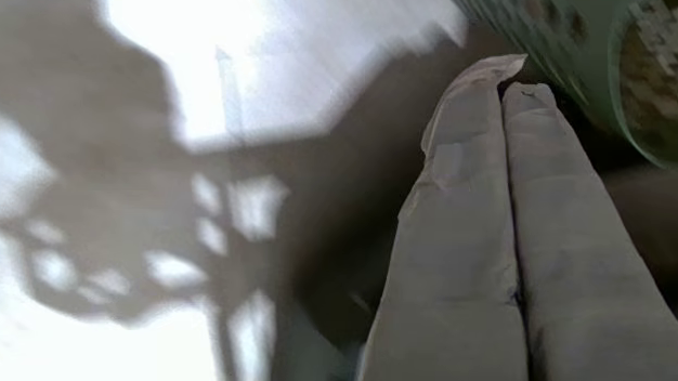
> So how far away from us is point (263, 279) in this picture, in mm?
705
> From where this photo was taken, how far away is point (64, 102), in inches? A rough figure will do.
23
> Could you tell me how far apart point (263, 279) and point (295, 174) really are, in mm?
110
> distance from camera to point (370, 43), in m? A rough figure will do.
0.65
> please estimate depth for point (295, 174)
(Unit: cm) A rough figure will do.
67
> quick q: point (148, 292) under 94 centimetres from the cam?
Yes.
